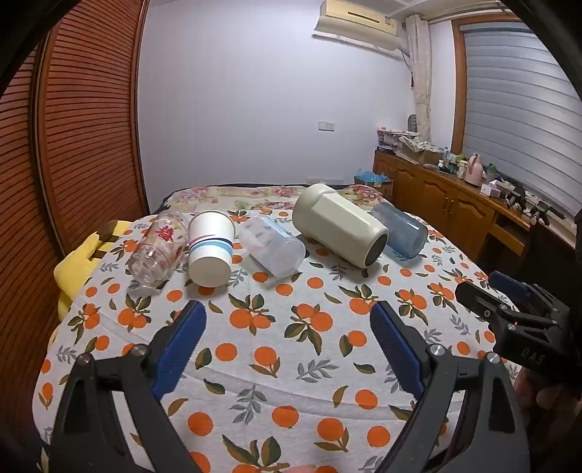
**Question:** width of the frosted plastic cup @ x=272, y=245?
**Answer:** 53 mm

**Question:** Where along the depth axis is the large cream mug, counting from the camera?
**Answer:** 295 mm

**Question:** If I'm looking through this camera, how far away is the orange-print cloth?
**Answer:** 180 mm

**Question:** Between the wooden cabinet and the blue translucent cup @ x=403, y=232, what's closest to the camera?
**Answer:** the blue translucent cup

